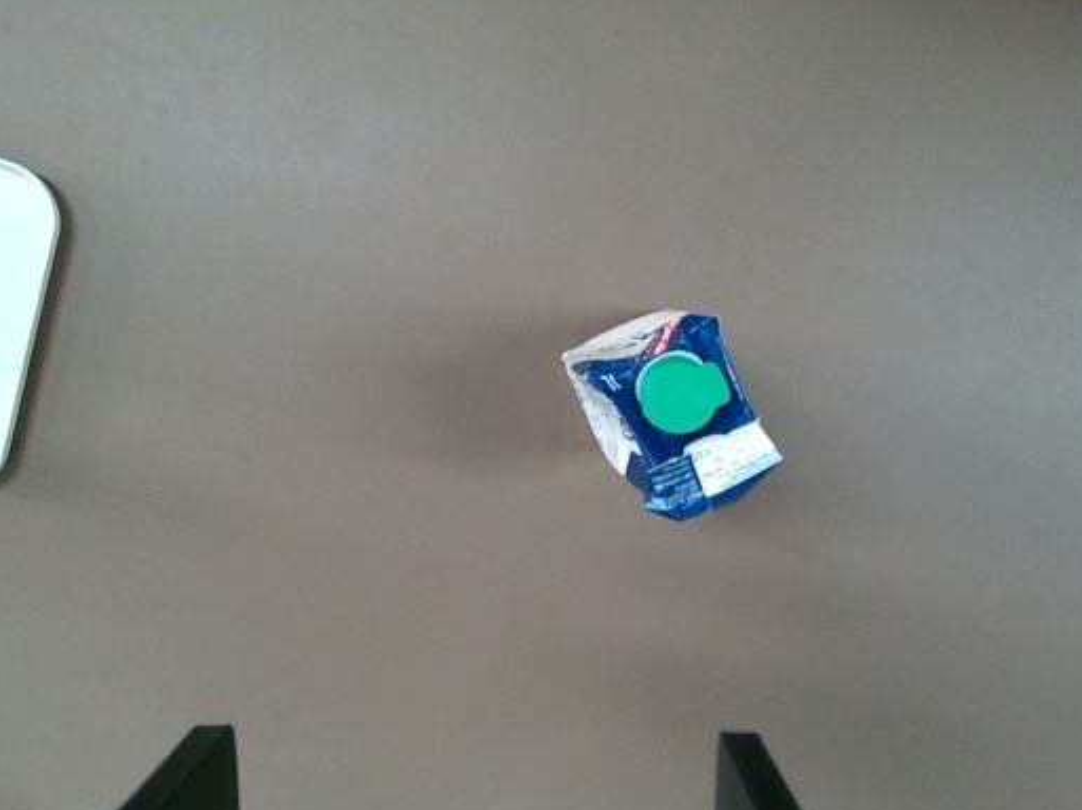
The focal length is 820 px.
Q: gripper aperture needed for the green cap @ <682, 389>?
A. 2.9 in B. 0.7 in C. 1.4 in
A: C
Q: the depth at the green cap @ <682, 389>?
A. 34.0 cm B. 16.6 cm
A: A
